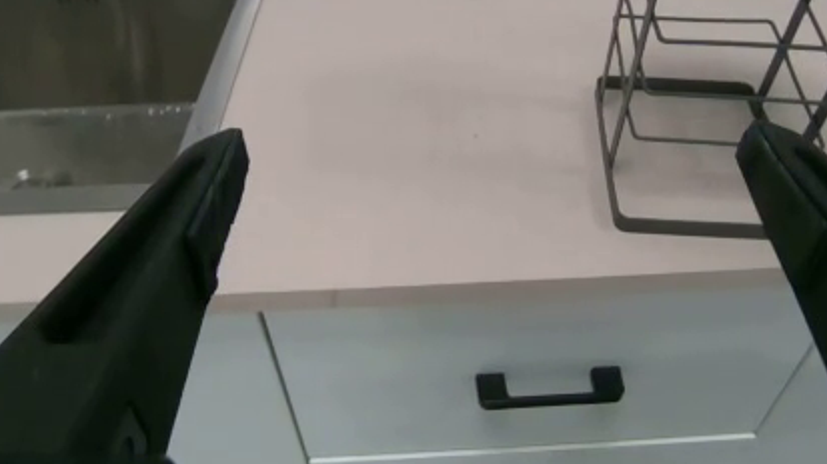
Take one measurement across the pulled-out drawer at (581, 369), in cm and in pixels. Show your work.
Actual size: about 37.1 cm
Endpoints: (286, 386), (800, 358)
Size in the image = sqrt((800 - 286)^2 + (386 - 358)^2) = 515 px
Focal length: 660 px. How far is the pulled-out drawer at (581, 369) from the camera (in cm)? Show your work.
Distance = focal length * actual size / size in the image = 660 * 37.1 / 515 = 47.5 cm
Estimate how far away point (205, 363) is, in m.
0.436
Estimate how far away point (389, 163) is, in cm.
46.0
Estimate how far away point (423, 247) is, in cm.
40.2
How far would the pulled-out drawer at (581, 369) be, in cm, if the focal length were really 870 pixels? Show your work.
Distance = focal length * actual size / size in the image = 870 * 37.1 / 515 = 62.7 cm
